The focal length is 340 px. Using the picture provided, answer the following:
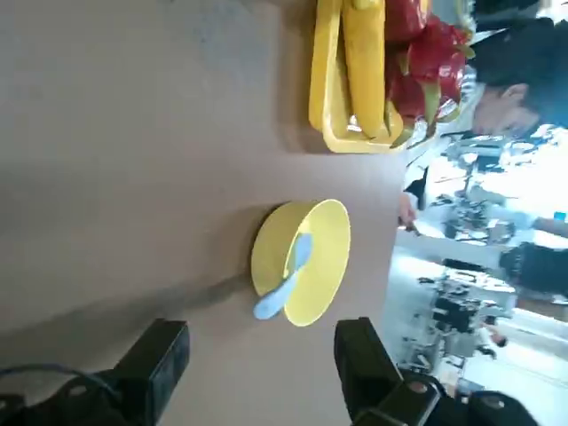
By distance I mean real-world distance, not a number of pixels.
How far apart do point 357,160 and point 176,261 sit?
30.1 cm

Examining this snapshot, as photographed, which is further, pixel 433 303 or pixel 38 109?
pixel 433 303

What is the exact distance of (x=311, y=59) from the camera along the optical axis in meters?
0.33

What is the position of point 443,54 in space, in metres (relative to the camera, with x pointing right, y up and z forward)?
(0.173, 0.179, 0.376)

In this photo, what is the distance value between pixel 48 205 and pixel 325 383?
465mm

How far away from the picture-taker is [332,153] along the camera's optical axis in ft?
1.30

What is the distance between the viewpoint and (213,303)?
0.899 ft

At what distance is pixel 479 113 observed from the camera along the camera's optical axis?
110.1 centimetres

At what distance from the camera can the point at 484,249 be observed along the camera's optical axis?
6.602ft

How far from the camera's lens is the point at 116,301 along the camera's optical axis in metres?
0.20

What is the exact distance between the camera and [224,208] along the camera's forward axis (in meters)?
0.27

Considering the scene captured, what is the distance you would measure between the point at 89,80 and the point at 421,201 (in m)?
1.40

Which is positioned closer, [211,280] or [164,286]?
[164,286]

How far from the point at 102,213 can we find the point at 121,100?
2.44 inches

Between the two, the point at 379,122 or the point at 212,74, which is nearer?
the point at 212,74

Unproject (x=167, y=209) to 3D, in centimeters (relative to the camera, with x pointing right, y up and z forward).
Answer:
(-7.7, 0.5, 22.2)

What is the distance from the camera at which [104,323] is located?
0.20 meters
